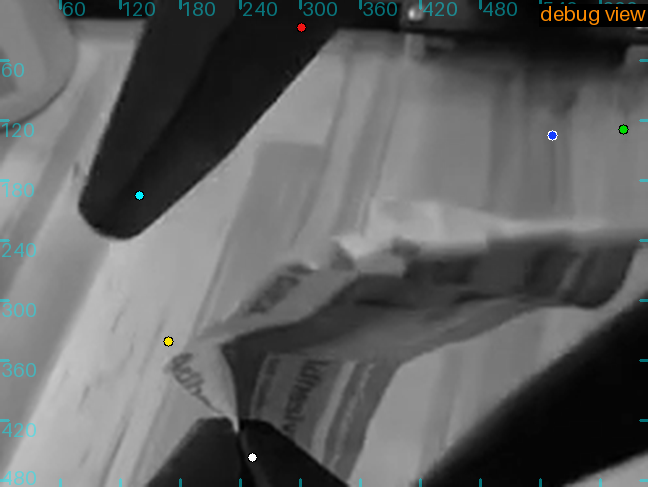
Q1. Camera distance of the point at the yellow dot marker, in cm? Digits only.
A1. 39

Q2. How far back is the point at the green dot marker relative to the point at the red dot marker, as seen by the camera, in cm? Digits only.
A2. 34

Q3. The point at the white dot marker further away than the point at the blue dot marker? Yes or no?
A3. no

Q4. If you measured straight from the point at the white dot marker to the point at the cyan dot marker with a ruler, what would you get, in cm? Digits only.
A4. 3

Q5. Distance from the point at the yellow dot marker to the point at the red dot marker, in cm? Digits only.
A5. 31

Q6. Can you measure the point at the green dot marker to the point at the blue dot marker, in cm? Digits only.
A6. 3

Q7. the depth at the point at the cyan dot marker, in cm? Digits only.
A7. 9

